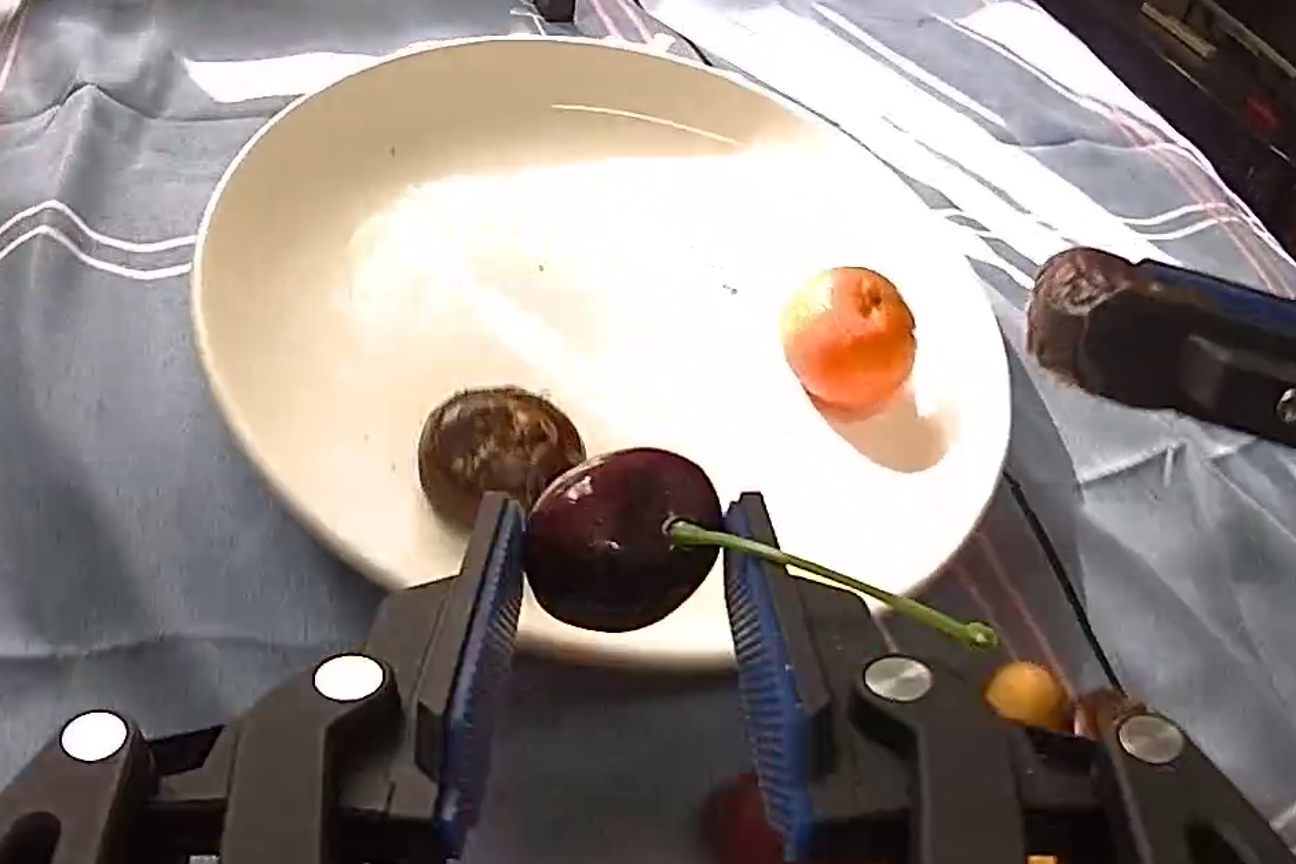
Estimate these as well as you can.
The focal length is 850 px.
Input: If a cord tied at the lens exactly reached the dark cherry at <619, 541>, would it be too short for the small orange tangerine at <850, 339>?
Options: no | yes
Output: yes
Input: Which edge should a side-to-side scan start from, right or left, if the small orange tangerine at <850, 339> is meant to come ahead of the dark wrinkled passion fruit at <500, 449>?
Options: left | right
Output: right
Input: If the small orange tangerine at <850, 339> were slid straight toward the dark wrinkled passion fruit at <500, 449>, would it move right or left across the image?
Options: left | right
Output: left
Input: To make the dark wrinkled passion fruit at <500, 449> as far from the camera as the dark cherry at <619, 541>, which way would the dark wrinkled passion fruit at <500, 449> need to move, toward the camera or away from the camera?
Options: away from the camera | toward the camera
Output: toward the camera
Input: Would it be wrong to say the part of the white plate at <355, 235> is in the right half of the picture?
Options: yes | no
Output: yes
